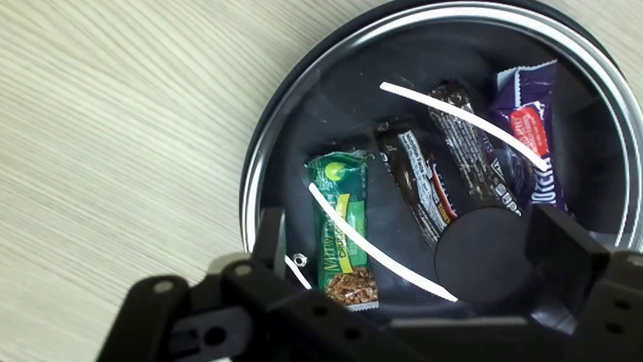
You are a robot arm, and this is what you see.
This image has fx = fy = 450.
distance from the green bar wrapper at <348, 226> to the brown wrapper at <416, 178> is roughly 0.06 m
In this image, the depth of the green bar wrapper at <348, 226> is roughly 0.34 m.
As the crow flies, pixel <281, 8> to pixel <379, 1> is 0.07 m.
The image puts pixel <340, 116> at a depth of 0.34 m.
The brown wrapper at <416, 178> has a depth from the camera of 0.33 m.
